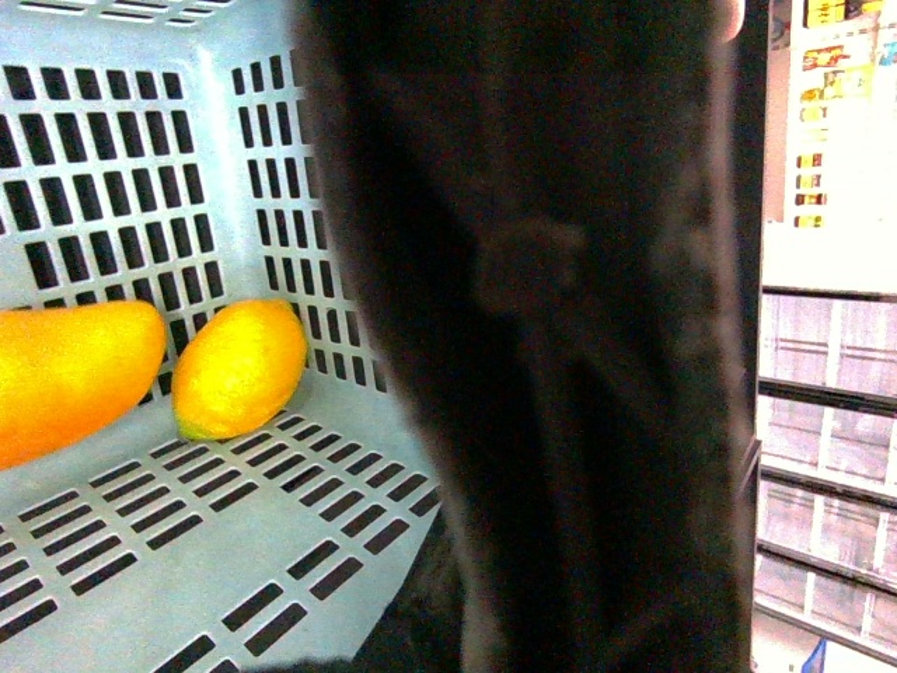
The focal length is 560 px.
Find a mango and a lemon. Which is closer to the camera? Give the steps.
Mango: at (63, 376), depth ~ 22.9 cm
Lemon: at (237, 368), depth ~ 28.5 cm
Comparison: 22.9 < 28.5
Closer to the camera: mango
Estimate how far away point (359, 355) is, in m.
0.306
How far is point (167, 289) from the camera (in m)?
0.297
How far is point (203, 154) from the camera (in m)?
0.301
